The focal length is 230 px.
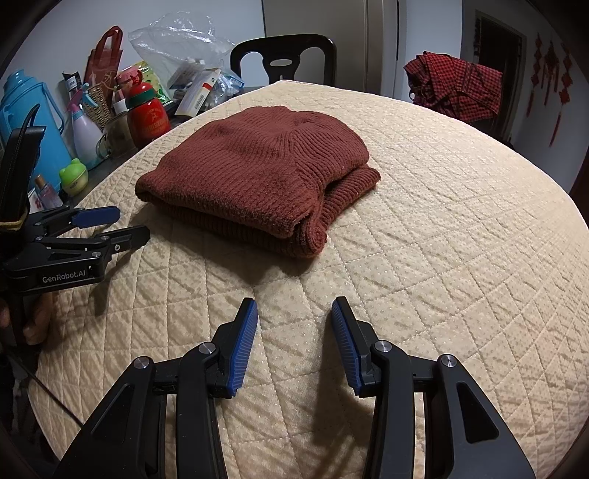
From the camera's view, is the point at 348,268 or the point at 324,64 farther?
the point at 324,64

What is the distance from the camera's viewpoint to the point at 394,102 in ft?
1.324

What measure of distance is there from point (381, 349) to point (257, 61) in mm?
998

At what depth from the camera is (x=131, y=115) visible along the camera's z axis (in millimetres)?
288

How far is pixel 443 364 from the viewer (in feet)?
0.203

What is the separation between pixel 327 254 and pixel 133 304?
0.145 m

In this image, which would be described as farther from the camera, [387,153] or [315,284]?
[387,153]

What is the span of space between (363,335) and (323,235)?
7.2 centimetres

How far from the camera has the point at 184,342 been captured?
11.6cm

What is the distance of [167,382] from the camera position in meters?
0.063

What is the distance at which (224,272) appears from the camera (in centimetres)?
14.6

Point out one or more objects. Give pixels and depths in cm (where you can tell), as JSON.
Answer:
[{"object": "blue thermos", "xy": [51, 142]}, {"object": "black chair", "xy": [284, 59], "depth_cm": 60.7}, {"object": "red checkered cloth", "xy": [457, 85]}]

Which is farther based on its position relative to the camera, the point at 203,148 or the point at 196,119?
the point at 196,119

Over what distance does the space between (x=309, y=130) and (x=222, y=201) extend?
0.369 feet

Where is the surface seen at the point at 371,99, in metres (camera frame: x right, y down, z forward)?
(0.178, -0.332, 0.407)

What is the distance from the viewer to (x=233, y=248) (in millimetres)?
158

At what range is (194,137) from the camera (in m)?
0.201

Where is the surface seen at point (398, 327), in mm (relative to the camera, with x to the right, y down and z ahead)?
(62, 45, 115)
